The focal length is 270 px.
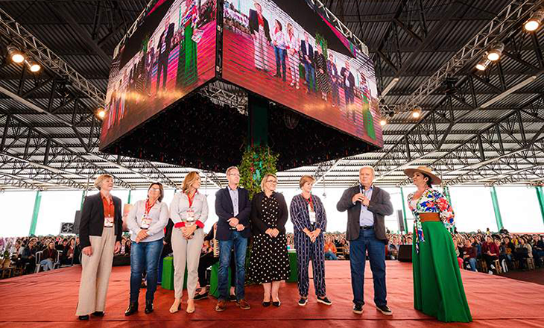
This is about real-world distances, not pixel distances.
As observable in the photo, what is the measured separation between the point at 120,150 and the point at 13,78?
578 centimetres

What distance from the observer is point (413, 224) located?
294 cm

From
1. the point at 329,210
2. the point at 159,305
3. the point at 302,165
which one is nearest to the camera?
the point at 159,305

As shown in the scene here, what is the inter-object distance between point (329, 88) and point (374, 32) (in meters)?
4.03

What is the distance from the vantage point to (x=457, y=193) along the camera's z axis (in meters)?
25.3

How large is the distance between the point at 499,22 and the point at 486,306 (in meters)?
5.83

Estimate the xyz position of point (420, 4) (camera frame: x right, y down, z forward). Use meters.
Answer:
(3.19, -3.43, 5.75)

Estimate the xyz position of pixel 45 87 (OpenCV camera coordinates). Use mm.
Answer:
(-7835, -2638, 9258)

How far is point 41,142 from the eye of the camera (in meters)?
14.8

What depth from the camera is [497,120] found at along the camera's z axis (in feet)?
41.0

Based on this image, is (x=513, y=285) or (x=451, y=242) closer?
(x=451, y=242)

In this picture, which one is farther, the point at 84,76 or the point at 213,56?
the point at 84,76

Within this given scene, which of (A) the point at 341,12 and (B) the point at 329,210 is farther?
(B) the point at 329,210

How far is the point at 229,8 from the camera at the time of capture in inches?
115

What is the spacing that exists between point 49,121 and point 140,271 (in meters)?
13.0

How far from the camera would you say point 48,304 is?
11.0 ft

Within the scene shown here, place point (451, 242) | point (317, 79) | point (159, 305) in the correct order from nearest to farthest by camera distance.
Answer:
point (451, 242), point (159, 305), point (317, 79)

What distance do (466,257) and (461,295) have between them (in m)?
7.20

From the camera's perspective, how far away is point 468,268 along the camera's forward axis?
8.21 metres

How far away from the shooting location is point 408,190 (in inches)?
1003

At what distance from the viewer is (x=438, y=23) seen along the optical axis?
584 centimetres

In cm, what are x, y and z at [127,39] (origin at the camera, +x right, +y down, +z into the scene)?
(-276, -238, 513)

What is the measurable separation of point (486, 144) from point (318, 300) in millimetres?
18260
